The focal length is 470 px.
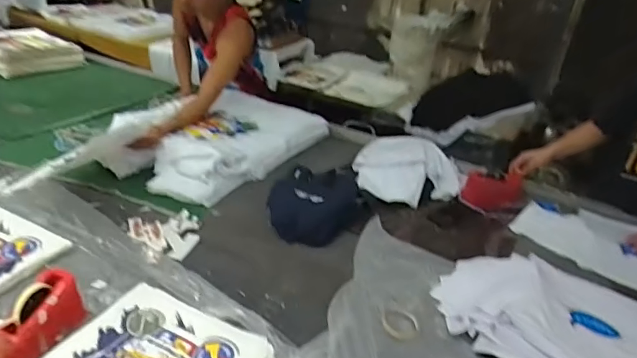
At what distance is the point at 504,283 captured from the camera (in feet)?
3.79

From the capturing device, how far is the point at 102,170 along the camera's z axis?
1.50 meters

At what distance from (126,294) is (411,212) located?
0.92 m

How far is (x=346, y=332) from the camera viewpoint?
0.98m

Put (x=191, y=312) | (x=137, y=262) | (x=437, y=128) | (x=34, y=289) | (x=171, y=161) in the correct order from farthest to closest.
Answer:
(x=437, y=128) > (x=171, y=161) > (x=137, y=262) > (x=191, y=312) > (x=34, y=289)

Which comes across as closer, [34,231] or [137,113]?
[34,231]

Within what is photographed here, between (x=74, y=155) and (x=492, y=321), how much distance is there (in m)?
1.26

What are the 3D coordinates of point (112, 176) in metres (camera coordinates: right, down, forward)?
(-0.676, -0.009, 1.527)

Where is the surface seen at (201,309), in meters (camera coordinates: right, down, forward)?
(-0.255, 0.285, 1.013)

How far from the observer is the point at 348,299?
1.05 m

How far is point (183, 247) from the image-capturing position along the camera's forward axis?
48.79 inches

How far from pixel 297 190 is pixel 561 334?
30.27 inches

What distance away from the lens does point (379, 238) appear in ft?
4.21

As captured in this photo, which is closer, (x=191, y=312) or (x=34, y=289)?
(x=34, y=289)

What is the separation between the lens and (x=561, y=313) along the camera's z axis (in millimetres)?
1064

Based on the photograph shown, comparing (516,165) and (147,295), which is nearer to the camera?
(147,295)

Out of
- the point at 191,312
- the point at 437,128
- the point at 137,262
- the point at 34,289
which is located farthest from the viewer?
the point at 437,128

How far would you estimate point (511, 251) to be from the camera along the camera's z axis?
133.2 centimetres

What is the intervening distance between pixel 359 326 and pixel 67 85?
1984mm

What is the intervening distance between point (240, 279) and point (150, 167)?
0.64 meters

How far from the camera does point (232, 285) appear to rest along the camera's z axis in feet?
3.67

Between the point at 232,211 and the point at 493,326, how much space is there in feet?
2.61

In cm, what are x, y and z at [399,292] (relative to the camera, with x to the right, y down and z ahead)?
(19.7, 27.5, 112.7)
